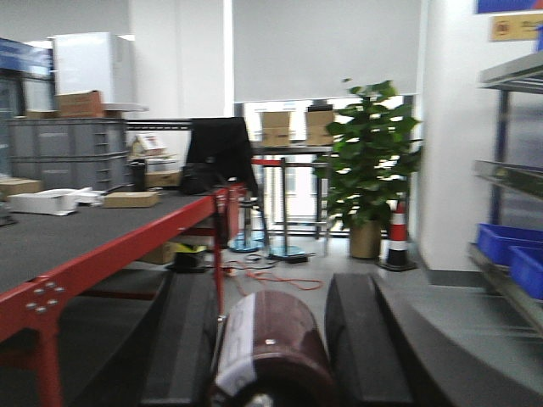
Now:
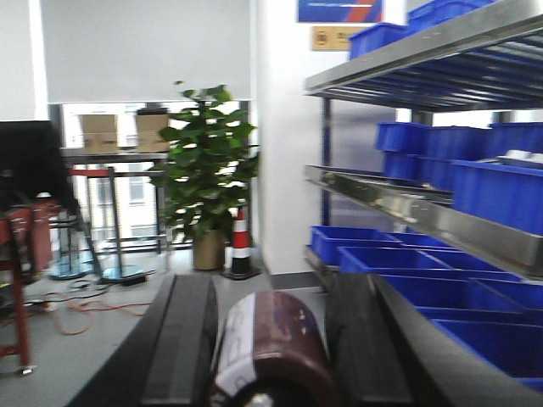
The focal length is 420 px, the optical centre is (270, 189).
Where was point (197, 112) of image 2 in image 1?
[361, 107]
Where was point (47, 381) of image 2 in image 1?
hidden
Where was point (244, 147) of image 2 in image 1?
[406, 141]
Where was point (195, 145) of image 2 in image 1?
[358, 139]
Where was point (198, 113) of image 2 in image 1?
[362, 108]
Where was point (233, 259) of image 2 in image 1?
[390, 250]
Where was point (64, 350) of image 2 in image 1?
hidden
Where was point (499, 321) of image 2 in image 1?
out of view
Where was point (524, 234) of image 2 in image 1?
out of view
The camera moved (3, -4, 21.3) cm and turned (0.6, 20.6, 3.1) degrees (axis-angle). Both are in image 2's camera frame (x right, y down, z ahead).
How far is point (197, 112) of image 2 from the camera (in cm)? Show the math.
Same point in image 1: (361, 107)
Lens distortion: small
With the camera's turn undone = (361, 107) rotated by (-0.6, -20.6, -3.1) degrees = (204, 112)
Parallax in x = 204 - 197 = 7 px, too small to triangulate
Depth by eye ~ 342.4 cm
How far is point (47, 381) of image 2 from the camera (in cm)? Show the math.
Same point in image 1: hidden, so can't triangulate
Depth by eye ~ 206.3 cm
